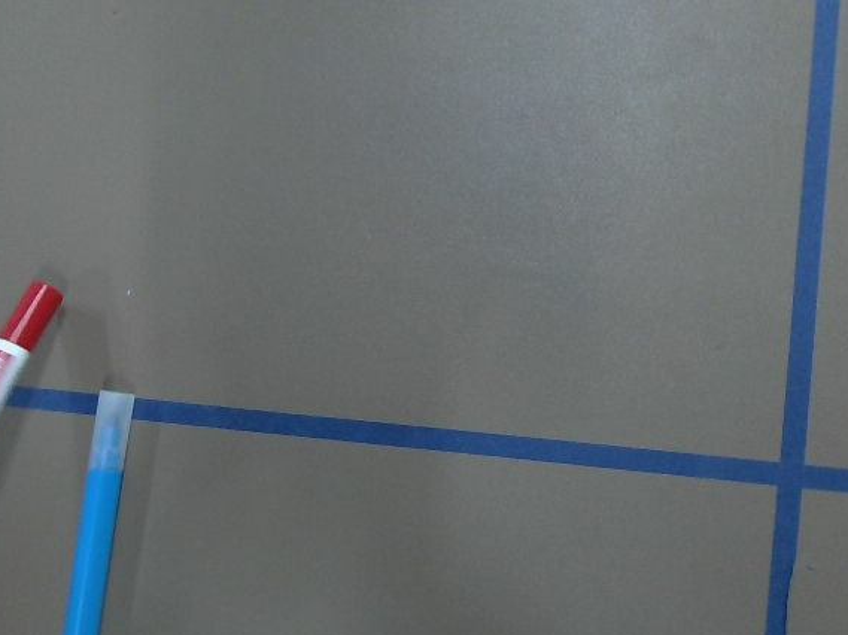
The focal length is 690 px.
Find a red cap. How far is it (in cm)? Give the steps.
Location: (38, 306)
Edges: (15, 343), (50, 285)
Apparent size = √((50 − 15)² + (343 − 285)²) = 68 px
Real size ≈ 2.9 cm
Depth = focal length × real size / apparent size = 690 × 2.9 / 68 = 29.4 cm
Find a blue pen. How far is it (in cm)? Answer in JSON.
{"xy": [114, 409], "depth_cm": 30.5}
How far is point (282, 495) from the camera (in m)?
0.310
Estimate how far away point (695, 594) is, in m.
0.294
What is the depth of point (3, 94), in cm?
33.0
